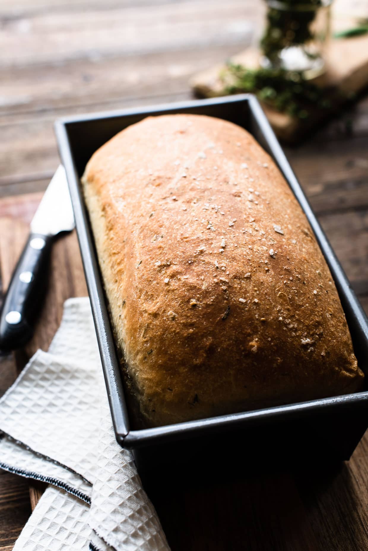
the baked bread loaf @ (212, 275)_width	10.9 centimetres
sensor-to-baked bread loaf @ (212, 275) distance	38.4 centimetres
